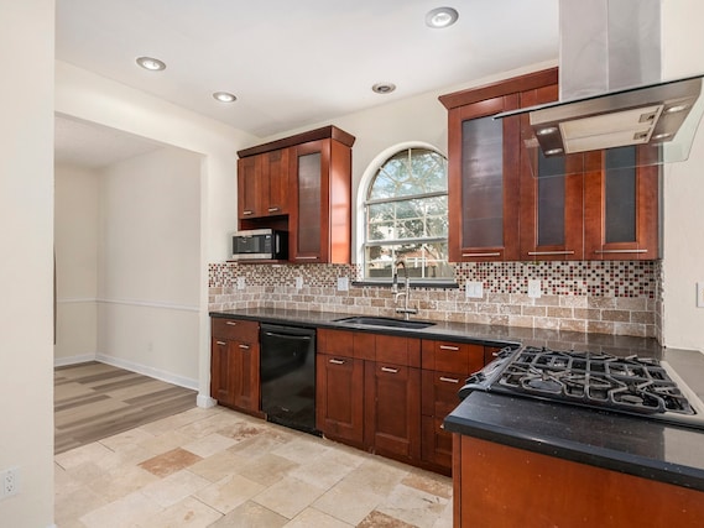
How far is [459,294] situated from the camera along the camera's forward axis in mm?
3038

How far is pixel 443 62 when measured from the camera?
8.93 ft

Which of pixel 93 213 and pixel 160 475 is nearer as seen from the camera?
pixel 160 475

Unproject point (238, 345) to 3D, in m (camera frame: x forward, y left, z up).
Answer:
(3.57, 1.05, -0.75)

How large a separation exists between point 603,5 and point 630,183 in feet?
3.63

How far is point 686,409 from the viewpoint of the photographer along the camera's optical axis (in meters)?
1.09

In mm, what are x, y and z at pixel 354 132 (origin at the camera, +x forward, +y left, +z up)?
(3639, -24, 1238)

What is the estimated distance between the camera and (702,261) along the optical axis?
73.6 inches

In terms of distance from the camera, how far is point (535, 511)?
1.00m

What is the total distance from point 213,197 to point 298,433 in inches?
93.1

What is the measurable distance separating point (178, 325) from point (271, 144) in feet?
7.98

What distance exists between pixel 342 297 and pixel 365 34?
2184 millimetres

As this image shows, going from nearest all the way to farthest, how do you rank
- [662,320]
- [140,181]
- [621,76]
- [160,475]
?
[621,76]
[662,320]
[160,475]
[140,181]

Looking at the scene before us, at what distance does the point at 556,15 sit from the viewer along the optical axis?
86.4 inches

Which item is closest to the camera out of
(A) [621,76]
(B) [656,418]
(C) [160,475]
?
(B) [656,418]

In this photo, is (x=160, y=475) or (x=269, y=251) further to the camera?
(x=269, y=251)

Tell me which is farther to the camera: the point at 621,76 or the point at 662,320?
the point at 662,320

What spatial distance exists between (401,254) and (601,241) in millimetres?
1611

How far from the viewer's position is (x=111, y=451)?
286 cm

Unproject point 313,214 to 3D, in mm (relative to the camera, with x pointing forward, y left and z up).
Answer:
(3499, 347, 449)

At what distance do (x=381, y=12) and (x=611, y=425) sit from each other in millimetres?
2268

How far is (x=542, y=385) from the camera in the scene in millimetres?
1292

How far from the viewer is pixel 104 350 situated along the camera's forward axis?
5.59 metres
